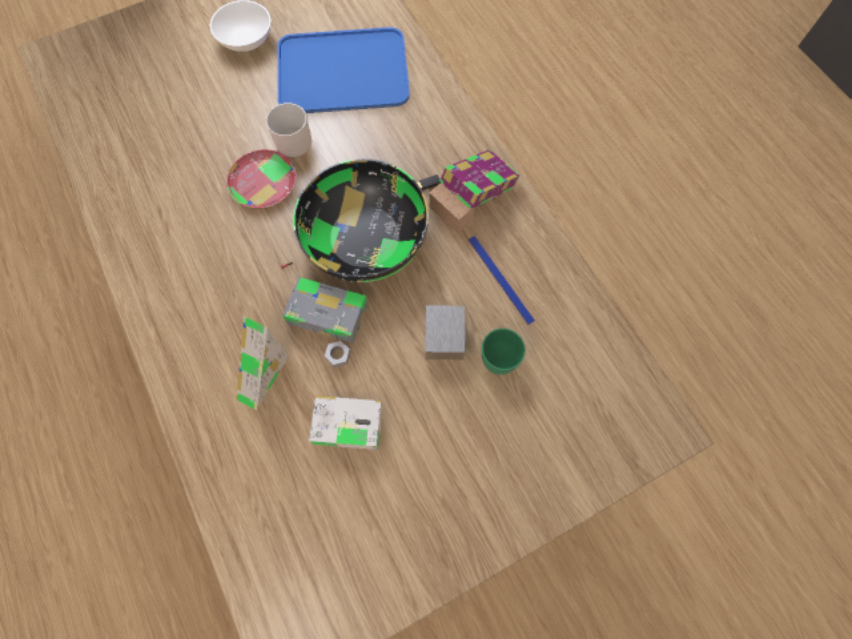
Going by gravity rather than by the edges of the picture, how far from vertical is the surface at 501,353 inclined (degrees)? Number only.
90

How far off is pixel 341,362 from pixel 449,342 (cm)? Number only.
18.8

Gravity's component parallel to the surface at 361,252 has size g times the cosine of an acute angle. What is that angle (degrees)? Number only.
90

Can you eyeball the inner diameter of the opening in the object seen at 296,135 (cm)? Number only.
7.4

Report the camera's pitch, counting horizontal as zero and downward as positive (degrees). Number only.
69

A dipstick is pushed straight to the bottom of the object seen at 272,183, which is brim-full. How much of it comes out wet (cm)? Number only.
1.2

